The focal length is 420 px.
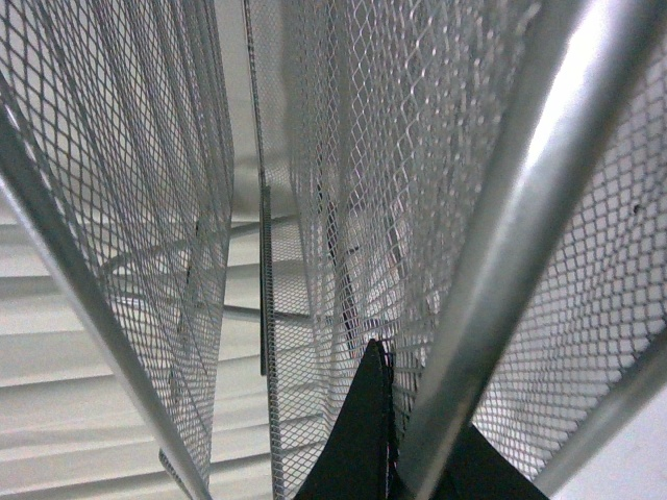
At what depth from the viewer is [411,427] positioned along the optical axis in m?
0.07

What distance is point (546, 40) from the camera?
0.05 m

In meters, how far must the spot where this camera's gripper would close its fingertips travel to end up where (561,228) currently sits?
0.06

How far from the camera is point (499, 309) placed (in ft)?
0.19

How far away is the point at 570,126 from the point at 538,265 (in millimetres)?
18

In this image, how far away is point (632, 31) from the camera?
46 millimetres

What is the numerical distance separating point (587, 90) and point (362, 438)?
5.8 cm

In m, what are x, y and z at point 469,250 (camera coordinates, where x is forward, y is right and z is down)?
(0.058, 0.019, -0.001)

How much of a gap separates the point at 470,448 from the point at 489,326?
0.069 feet

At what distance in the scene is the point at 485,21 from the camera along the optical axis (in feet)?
0.25

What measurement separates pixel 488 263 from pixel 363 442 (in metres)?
0.03

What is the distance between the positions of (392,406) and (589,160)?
55mm

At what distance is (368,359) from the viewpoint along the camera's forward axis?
0.08 m

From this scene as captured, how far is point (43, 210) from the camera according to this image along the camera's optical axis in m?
0.08

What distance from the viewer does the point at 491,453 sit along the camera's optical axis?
0.06 meters

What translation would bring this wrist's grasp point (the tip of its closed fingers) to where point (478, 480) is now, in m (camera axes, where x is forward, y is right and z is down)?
(-0.041, 0.013, 0.010)

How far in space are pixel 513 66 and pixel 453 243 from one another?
3.0 cm

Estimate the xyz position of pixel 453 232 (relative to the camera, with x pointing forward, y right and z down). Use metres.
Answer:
(0.076, 0.022, -0.004)

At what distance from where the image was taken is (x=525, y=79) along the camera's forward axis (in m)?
0.05

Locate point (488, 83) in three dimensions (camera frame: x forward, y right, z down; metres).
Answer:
(0.073, 0.027, -0.030)
